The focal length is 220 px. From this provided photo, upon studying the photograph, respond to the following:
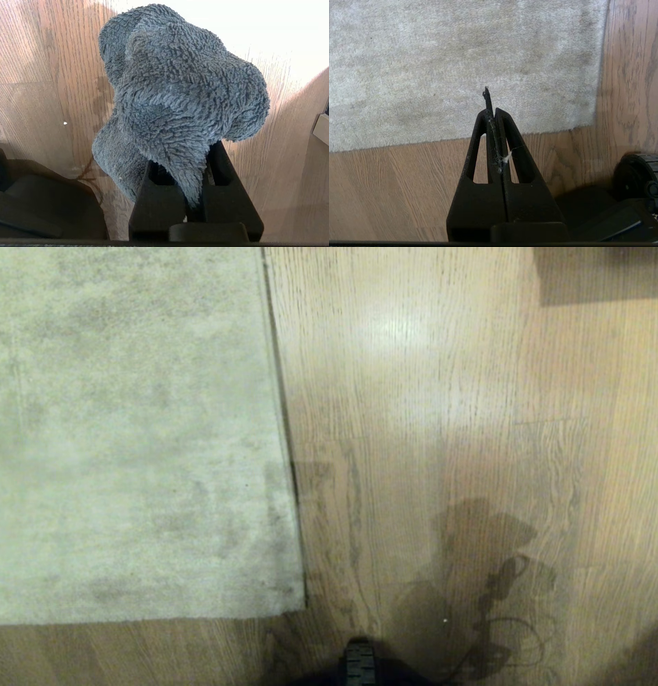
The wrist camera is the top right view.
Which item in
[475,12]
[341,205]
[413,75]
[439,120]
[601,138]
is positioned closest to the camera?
[475,12]

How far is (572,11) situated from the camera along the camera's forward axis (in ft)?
1.32

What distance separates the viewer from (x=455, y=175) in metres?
0.56

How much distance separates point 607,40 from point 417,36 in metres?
0.36

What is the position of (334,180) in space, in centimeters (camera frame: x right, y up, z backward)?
(-42.9, -15.4, -55.8)

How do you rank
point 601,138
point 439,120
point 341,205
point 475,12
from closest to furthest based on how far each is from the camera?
point 475,12 < point 439,120 < point 601,138 < point 341,205

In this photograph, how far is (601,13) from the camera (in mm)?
408

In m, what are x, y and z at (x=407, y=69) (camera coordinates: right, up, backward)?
(-0.174, 0.108, -0.437)

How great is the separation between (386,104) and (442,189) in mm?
258

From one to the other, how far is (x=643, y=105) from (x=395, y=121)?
0.54 metres

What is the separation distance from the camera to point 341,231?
2.069 feet

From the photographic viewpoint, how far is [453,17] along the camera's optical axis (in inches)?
15.75

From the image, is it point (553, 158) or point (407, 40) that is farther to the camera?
point (553, 158)

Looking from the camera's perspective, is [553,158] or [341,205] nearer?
[553,158]

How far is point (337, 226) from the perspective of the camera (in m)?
0.62

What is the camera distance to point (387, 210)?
1.969ft

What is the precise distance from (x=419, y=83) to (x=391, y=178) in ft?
0.91

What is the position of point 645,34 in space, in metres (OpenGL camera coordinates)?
(0.282, 0.166, -0.438)

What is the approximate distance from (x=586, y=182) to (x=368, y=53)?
58.0 centimetres

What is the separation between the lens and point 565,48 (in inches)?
16.81

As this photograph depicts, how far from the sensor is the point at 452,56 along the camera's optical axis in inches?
16.86

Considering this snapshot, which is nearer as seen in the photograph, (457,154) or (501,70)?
(501,70)

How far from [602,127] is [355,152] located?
0.59m
